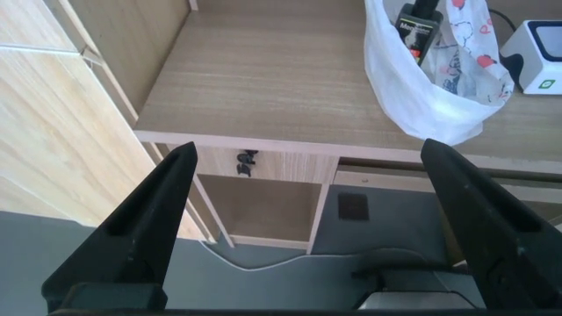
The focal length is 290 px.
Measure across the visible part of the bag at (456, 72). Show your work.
Physical size ≈ 20.3 cm
Edge pixels: (366, 72), (507, 72)
Size in the image = 507 − 366 = 141 px
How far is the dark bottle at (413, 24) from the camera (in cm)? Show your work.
Physical size ≈ 6.0 cm
Edge pixels: (398, 17), (435, 35)
Size in the image = √((435 − 398)² + (35 − 17)²) = 41 px
Depth = focal length × physical size ÷ size in the image = 290 × 6.0 ÷ 41 = 42.4 cm
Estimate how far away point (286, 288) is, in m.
0.968
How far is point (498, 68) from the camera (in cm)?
43.2
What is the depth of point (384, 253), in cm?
102.9
